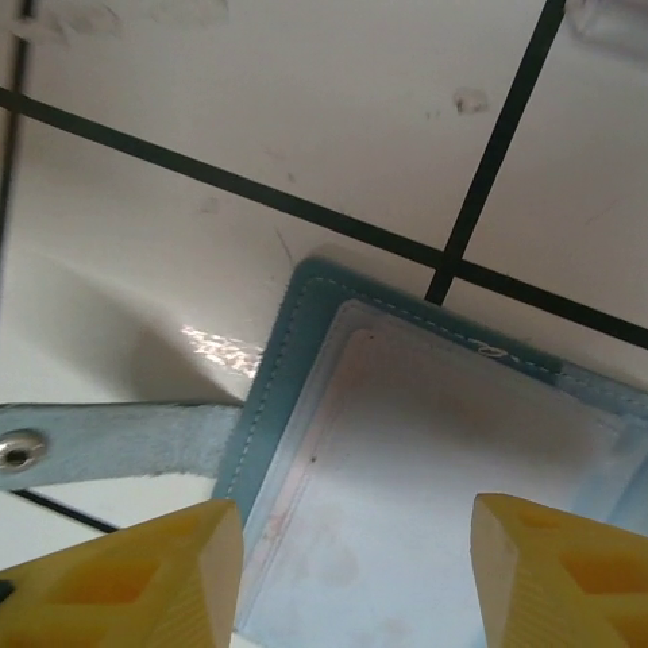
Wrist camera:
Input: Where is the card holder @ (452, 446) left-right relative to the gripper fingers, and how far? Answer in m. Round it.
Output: Just about 0.02 m right.
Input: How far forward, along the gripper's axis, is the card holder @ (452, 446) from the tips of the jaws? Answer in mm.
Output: Around 25 mm forward.
